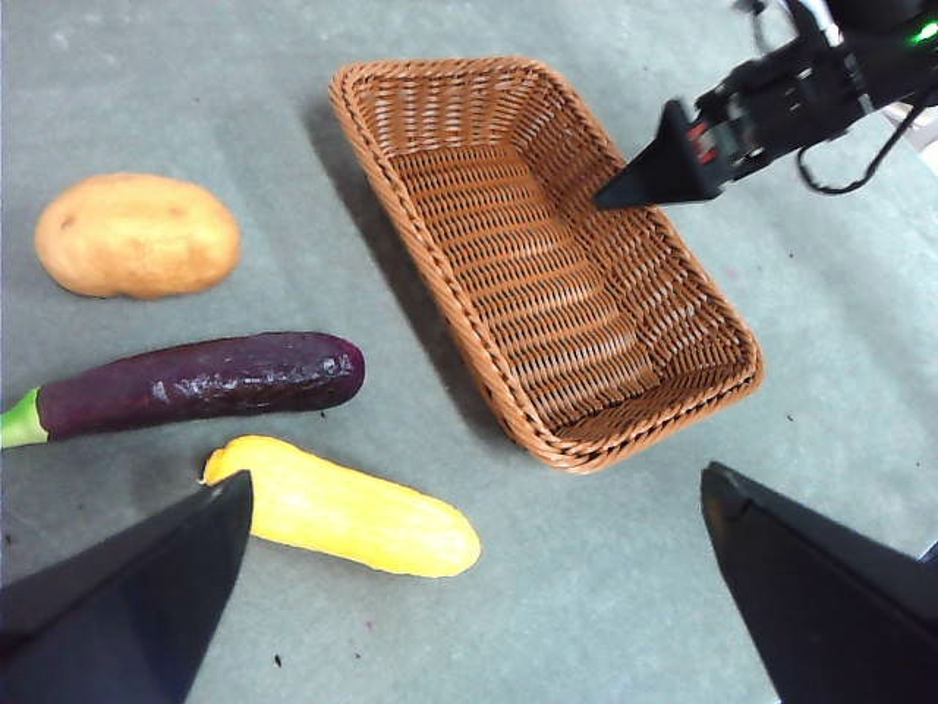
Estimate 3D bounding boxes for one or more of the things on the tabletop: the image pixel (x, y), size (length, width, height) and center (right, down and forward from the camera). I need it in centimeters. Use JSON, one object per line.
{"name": "brown potato", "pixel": [142, 236], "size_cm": [9.0, 5.0, 5.4], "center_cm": [-16.9, -5.4, 35.1]}
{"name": "brown wicker basket", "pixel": [592, 336], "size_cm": [29.4, 19.3, 6.6], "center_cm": [3.9, -6.4, 44.3]}

